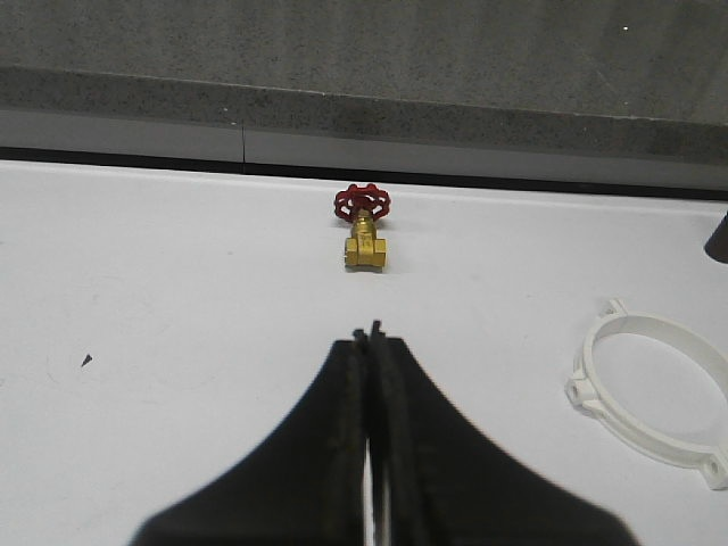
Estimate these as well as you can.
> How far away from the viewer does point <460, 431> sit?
Estimated at 8.3 cm.
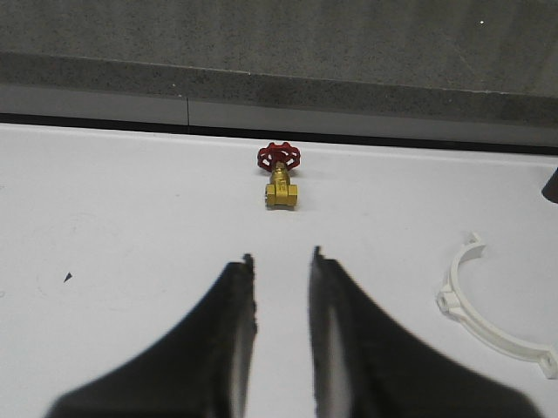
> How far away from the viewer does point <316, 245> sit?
Estimated at 44.8 cm.
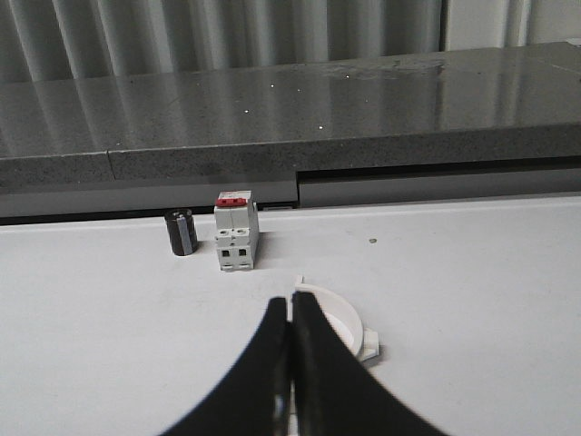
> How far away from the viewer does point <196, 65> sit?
Estimated at 111.5 cm.
